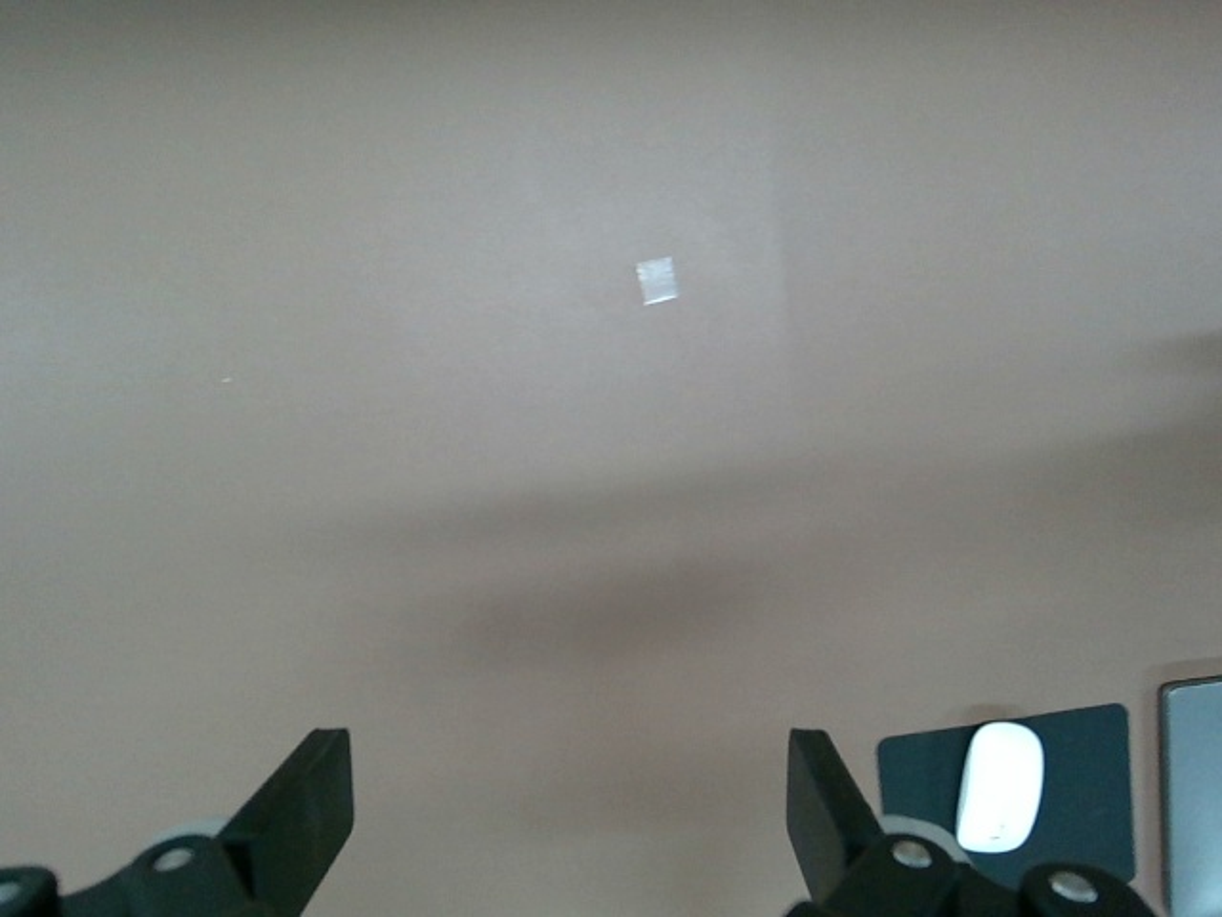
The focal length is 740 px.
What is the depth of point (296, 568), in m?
0.567
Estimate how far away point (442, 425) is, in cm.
55.3
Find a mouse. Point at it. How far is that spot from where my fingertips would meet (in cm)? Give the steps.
Where the fingertips would meet: pixel (570, 746), depth ≈ 16.4 cm
Mouse: pixel (1001, 789), depth ≈ 58.8 cm
Forward = object depth − fingertip depth = 58.8 − 16.4 = 42.4 cm
Right of the fingertips ≈ 31.8 cm
Down from the fingertips ≈ 19.7 cm
Straight-line distance = √(forward² + right² + down²) = √(42.4² + 31.8² + 19.7²) = 56.5 cm
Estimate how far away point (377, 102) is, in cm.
51.8
